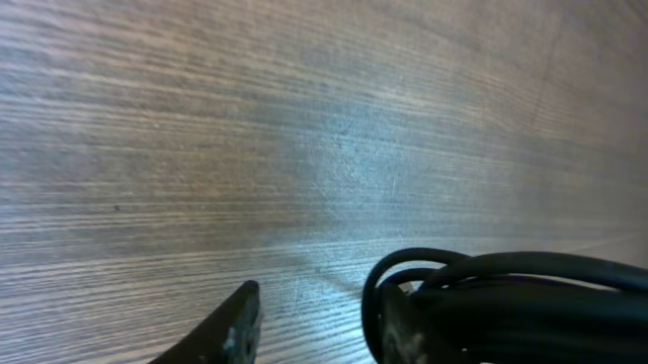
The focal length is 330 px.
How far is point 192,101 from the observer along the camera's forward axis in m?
0.142

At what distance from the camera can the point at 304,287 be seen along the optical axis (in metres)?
0.194

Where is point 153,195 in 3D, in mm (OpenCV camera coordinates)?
(-75, 5, 142)

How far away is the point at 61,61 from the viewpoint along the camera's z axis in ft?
0.385

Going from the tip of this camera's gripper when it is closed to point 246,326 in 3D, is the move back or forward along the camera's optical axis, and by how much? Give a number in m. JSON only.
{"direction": "back", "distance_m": 0.018}

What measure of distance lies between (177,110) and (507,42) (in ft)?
0.770

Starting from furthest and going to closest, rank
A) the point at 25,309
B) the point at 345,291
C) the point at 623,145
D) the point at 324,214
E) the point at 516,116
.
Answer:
the point at 623,145
the point at 516,116
the point at 345,291
the point at 324,214
the point at 25,309

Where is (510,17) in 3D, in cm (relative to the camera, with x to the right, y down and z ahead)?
(13.6, -12.1, 23.7)

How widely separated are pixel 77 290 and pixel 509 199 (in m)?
0.308

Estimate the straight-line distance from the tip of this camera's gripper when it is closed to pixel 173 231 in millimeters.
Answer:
88

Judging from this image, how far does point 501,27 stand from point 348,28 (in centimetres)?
13.4

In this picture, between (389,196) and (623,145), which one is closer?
(389,196)

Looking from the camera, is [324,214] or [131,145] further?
[324,214]

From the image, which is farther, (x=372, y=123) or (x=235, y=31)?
(x=372, y=123)

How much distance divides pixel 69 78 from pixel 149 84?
0.026m

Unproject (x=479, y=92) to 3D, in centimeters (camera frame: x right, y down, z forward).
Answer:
(11.2, -6.6, 23.7)

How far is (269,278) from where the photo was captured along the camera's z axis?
0.594ft

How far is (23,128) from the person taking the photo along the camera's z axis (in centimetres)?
11.6

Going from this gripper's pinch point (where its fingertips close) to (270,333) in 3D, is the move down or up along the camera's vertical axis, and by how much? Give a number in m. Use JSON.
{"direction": "down", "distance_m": 0.053}

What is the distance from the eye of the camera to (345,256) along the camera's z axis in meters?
0.205

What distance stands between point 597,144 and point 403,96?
292mm

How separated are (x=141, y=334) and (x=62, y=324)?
1.23 inches

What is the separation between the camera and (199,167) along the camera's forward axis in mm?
150

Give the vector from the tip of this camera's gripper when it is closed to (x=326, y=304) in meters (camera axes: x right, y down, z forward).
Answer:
(0.002, 0.043, 0.111)

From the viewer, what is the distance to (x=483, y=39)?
22.7cm

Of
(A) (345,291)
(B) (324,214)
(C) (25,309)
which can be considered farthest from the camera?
(A) (345,291)

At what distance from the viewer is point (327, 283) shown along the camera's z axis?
0.664ft
